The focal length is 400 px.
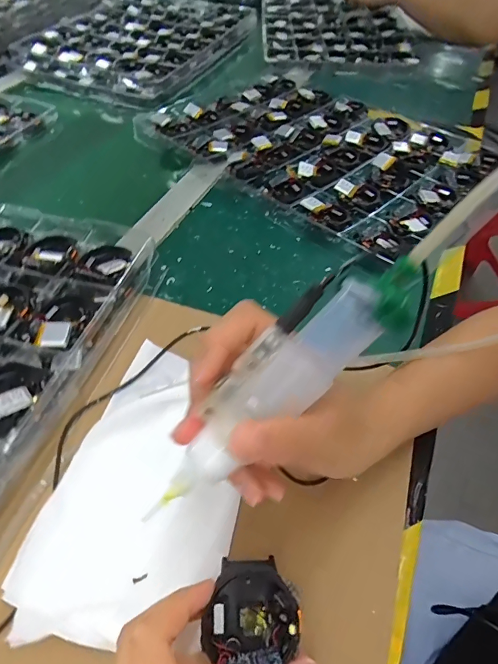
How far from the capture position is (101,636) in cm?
20.8

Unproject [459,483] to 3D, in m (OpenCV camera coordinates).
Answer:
(0.571, 0.413, 1.104)

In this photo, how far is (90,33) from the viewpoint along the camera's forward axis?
30.09 inches

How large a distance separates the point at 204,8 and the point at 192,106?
0.475 metres

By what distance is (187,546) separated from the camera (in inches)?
9.34

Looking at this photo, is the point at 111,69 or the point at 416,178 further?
the point at 111,69

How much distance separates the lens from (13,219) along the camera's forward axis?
1.330ft

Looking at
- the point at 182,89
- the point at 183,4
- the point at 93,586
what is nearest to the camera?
the point at 93,586

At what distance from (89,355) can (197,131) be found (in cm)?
38.4

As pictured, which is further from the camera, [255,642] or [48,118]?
[48,118]

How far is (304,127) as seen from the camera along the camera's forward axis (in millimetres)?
575

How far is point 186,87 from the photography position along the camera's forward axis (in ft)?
2.325

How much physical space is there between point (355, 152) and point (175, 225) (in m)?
0.266

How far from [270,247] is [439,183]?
0.227m

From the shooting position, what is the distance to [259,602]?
20.6 centimetres

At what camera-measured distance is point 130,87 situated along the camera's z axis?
0.655 meters

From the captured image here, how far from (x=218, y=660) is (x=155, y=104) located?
714mm

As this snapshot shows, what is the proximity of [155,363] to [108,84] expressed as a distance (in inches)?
22.18

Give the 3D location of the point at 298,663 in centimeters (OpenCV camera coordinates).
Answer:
(2.4, 15.9, 19.3)

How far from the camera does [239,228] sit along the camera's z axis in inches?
17.94

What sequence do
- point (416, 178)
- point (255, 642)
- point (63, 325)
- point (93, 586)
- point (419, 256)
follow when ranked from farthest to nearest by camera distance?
point (416, 178) > point (63, 325) > point (93, 586) > point (255, 642) > point (419, 256)

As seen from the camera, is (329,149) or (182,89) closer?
(329,149)

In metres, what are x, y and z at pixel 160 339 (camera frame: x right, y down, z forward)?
(-0.077, 0.006, 0.349)
